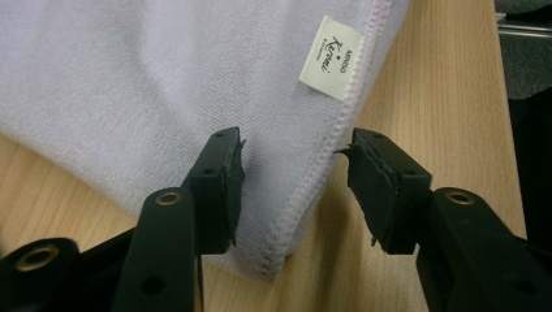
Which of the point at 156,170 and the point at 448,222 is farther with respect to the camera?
the point at 156,170

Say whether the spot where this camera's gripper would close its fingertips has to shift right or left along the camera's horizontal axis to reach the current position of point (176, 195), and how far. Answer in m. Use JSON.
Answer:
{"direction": "left", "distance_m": 0.036}

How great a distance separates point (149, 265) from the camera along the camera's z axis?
0.169ft

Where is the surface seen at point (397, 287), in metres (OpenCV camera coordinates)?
(0.047, 0.050, 0.106)

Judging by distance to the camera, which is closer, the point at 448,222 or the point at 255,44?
the point at 448,222

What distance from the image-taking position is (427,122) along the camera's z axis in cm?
13.3

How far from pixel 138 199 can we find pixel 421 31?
0.560 feet

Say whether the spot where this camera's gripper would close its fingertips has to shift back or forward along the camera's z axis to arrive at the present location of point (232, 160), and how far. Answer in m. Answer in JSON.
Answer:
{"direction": "back", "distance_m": 0.024}

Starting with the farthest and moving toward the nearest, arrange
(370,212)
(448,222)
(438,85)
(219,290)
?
(438,85) → (219,290) → (370,212) → (448,222)

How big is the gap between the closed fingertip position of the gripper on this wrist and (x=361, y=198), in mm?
27

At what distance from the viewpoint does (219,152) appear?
0.089 meters

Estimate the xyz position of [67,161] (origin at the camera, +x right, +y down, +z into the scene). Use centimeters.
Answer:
(-9.9, 0.3, 13.4)

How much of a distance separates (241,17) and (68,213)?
0.441 ft

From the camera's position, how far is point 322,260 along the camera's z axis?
4.56 inches

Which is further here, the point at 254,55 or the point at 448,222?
the point at 254,55

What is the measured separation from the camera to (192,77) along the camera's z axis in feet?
0.488

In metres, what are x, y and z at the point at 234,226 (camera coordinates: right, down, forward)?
(-0.012, 0.022, 0.087)

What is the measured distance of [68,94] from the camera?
146 millimetres

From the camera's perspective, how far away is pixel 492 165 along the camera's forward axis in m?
0.121

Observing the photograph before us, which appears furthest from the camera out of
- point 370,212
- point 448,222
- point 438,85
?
point 438,85

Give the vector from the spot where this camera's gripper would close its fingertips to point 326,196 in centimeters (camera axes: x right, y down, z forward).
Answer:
(1.2, 1.2, 1.4)

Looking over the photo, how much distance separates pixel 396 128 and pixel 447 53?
5.8 centimetres

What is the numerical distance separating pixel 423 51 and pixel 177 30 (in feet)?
0.453

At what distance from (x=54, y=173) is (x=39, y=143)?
0.053ft

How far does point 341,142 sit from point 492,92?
8.9 centimetres

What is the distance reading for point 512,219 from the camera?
0.373 ft

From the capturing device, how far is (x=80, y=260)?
0.059m
